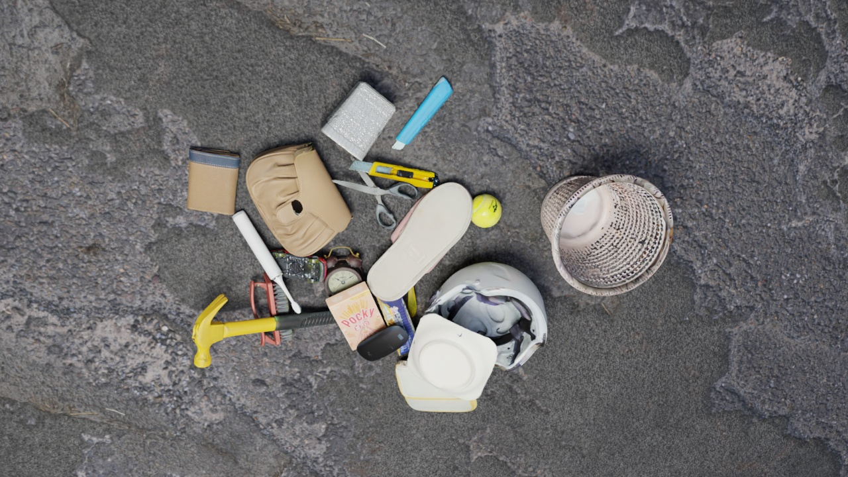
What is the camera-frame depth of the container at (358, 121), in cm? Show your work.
Edges: (380, 93), (339, 146)
Real span across the line of sight ≈ 11.9 cm
Span in the image = √((380 − 339)² + (146 − 93)²) = 67 px
Focal length ≈ 610 px
Distance = focal length × real span / span in the image = 610 × 11.9 / 67 = 108.3 cm
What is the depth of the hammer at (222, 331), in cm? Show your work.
Edges: (194, 357), (329, 311)
Real span across the line of sight ≈ 27.2 cm
Span in the image = √((329 − 194)² + (357 − 311)²) = 143 px
Distance = focal length × real span / span in the image = 610 × 27.2 / 143 = 116.0 cm
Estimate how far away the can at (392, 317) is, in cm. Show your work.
Edges: (391, 300), (406, 354)
Real span across the line of sight ≈ 11.4 cm
Span in the image = √((406 − 391)² + (354 − 300)²) = 56 px
Distance = focal length × real span / span in the image = 610 × 11.4 / 56 = 124.2 cm
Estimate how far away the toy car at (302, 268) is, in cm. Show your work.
Edges: (271, 253), (326, 263)
Real span across the line of sight ≈ 10.7 cm
Span in the image = √((326 − 271)² + (263 − 253)²) = 56 px
Distance = focal length × real span / span in the image = 610 × 10.7 / 56 = 116.6 cm
